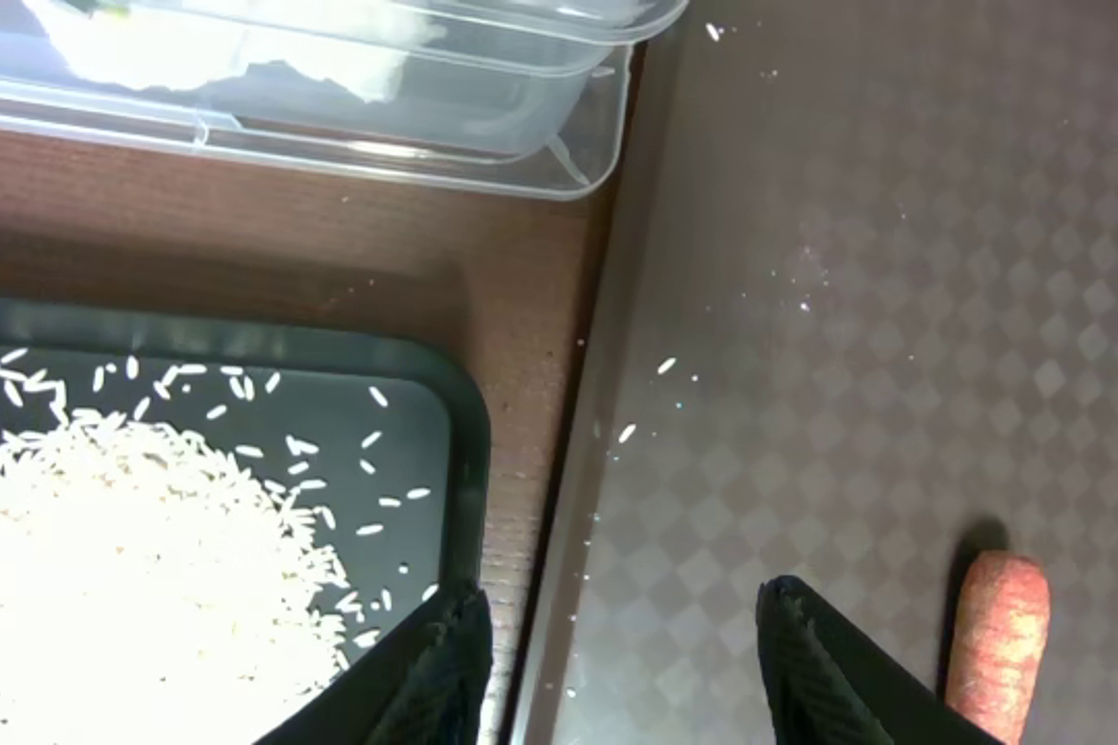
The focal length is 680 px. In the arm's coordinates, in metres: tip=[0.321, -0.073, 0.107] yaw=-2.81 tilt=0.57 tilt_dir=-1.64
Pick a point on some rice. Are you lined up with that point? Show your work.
Rice: at (123, 537)
Where the gripper would land: (523, 505)
Error right in the image ≈ -0.108 m
Error up in the image ≈ -0.006 m
Image right, in the arm's axes = (cos(yaw), sin(yaw)) = (cos(-2.81), sin(-2.81)) = (-0.946, -0.326)
Image up, in the arm's axes = (-sin(yaw), cos(yaw)) = (0.326, -0.946)
Move = error right × image right + error up × image up = -0.108 × (-0.946, -0.326) + (-0.006) × (0.326, -0.946) = (0.100, 0.041) m
Target = tip + move = (0.321, -0.073) + (0.100, 0.041) = (0.421, -0.032) m
Distance to move = √(0.100² + 0.041²) = 0.108 m
Lined up (within 0.02 m)? 0.108 ≥ 0.02, so no
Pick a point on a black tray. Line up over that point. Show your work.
Black tray: at (427, 454)
Where the gripper would land: (523, 505)
Error right in the image ≈ -0.028 m
Error up in the image ≈ 0.016 m
Image right, in the arm's axes = (cos(yaw), sin(yaw)) = (cos(-2.81), sin(-2.81)) = (-0.946, -0.326)
Image up, in the arm's axes = (-sin(yaw), cos(yaw)) = (0.326, -0.946)
Move = error right × image right + error up × image up = -0.028 × (-0.946, -0.326) + 0.016 × (0.326, -0.946) = (0.032, -0.006) m
Target = tip + move = (0.321, -0.073) + (0.032, -0.006) = (0.353, -0.079) m
Distance to move = √(0.032² + (-0.006)²) = 0.033 m
Lined up to begin with (within 0.02 m)? 0.033 ≥ 0.02, so no
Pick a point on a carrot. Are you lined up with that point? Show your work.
Carrot: at (1001, 630)
Where the gripper would land: (523, 505)
Error right in the image ≈ 0.153 m
Error up in the image ≈ -0.041 m
Image right, in the arm's axes = (cos(yaw), sin(yaw)) = (cos(-2.81), sin(-2.81)) = (-0.946, -0.326)
Image up, in the arm's axes = (-sin(yaw), cos(yaw)) = (0.326, -0.946)
Move = error right × image right + error up × image up = 0.153 × (-0.946, -0.326) + (-0.041) × (0.326, -0.946) = (-0.158, -0.011) m
Target = tip + move = (0.321, -0.073) + (-0.158, -0.011) = (0.163, -0.084) m
Distance to move = √((-0.158)² + (-0.011)²) = 0.158 m
Lined up (within 0.02 m)? 0.158 ≥ 0.02, so no
